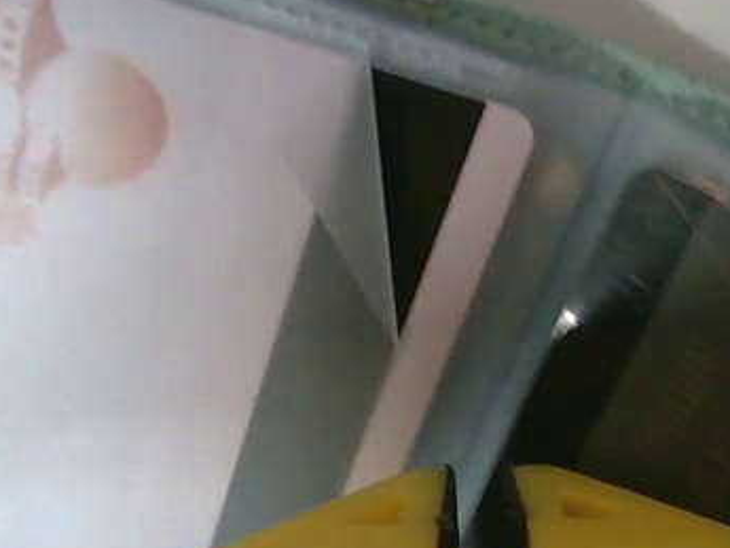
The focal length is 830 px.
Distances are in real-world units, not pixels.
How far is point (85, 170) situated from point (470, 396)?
0.150 feet

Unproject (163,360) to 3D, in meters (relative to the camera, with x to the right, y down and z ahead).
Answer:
(-0.020, 0.009, 0.088)

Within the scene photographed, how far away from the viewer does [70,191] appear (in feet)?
0.260

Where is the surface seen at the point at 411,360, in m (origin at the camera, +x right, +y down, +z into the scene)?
(0.005, 0.009, 0.090)

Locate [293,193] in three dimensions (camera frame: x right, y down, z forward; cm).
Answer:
(-0.7, -0.8, 8.0)

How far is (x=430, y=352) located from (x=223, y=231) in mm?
25

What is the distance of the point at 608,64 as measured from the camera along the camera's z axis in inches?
3.12

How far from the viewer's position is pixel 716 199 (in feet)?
0.244

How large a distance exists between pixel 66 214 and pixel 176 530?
0.126 feet

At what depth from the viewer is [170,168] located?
0.256 feet

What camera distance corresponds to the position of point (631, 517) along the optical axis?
7.6 cm

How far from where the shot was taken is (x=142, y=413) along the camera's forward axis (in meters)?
0.090

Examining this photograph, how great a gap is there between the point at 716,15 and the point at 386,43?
38 millimetres

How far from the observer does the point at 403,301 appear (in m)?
0.086

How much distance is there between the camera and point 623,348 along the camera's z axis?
8.2 centimetres

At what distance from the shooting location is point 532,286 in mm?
86

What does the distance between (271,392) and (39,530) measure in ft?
0.099
